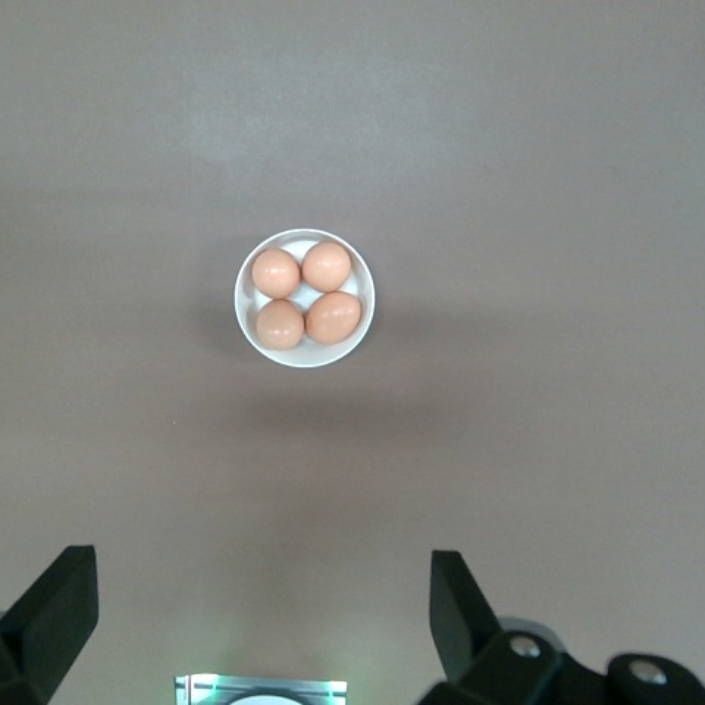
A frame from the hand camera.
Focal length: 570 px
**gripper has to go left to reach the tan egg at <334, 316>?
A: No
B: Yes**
A

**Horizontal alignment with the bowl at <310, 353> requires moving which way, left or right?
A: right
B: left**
A

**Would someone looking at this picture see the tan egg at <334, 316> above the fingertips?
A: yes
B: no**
A

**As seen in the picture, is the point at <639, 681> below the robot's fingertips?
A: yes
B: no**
A

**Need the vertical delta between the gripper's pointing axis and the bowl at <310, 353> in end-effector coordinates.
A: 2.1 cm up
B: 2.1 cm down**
A

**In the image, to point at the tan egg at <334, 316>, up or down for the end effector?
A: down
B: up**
B

